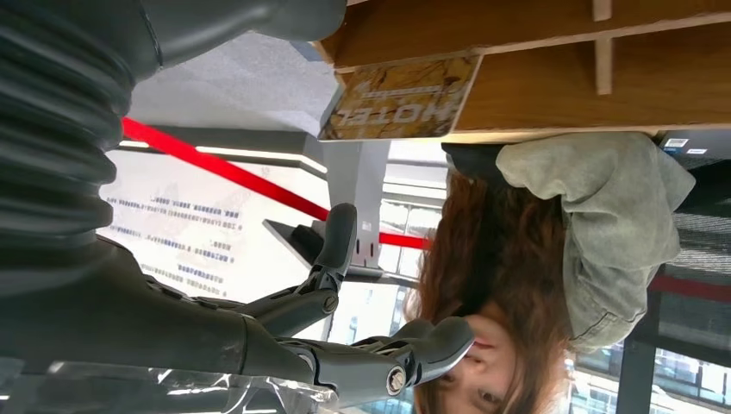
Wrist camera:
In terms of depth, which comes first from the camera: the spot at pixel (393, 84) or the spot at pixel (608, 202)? the spot at pixel (393, 84)
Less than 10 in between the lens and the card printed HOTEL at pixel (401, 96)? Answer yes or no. yes
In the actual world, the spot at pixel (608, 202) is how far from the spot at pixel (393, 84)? 15.3 in
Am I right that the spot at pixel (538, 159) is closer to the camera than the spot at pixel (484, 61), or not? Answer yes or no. no
